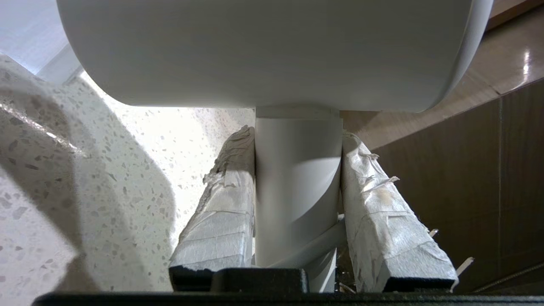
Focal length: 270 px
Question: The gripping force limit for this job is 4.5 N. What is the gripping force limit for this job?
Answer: The gripping force limit is 4.5 N.

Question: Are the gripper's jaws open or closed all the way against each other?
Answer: The jaws are partly open, with a white piece between them.

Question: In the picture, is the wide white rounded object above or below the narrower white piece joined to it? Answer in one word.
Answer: Above

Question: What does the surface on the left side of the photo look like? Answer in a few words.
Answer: Pale, speckled and stone-like

Question: Checking: how far is the speckled pale tabletop at pixel (x=128, y=170) from my camera right now?
Answer: roughly 16.0 cm

